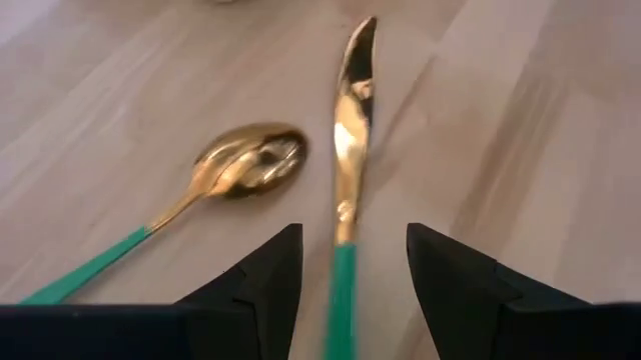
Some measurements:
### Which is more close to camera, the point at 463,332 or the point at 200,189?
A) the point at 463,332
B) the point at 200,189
A

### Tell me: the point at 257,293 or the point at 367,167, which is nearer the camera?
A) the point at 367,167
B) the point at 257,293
B

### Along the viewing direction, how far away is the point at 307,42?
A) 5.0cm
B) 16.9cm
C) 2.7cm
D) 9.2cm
B

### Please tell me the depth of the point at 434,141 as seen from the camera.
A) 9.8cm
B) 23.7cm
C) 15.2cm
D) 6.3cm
C

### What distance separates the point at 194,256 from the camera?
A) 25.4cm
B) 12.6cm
B

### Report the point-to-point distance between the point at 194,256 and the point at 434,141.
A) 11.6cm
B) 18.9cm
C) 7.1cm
A

